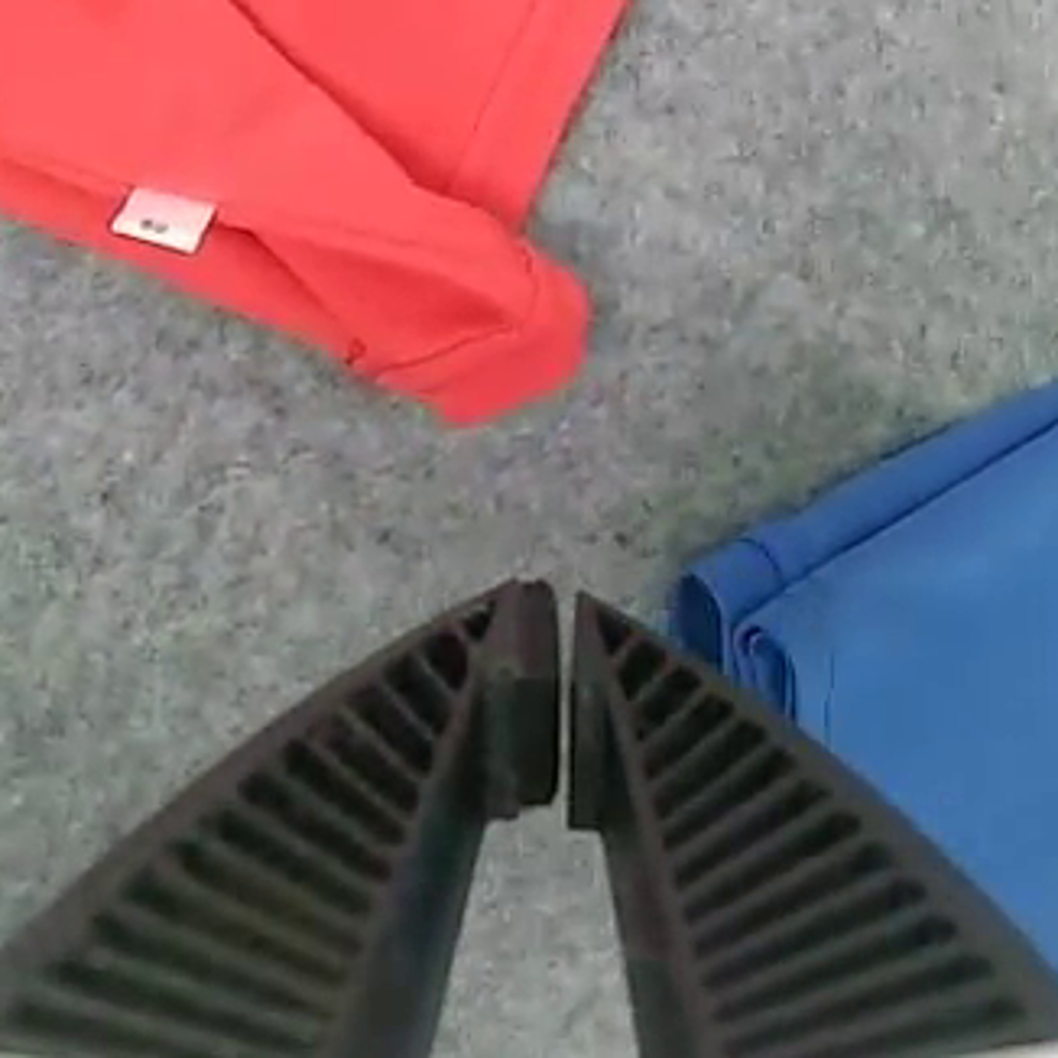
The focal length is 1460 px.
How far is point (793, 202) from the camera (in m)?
0.352
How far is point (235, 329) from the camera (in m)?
0.296
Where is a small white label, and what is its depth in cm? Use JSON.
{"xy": [163, 215], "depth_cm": 28.1}
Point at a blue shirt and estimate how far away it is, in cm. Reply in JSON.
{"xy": [1049, 683], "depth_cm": 36.5}
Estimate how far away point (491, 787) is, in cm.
12.2
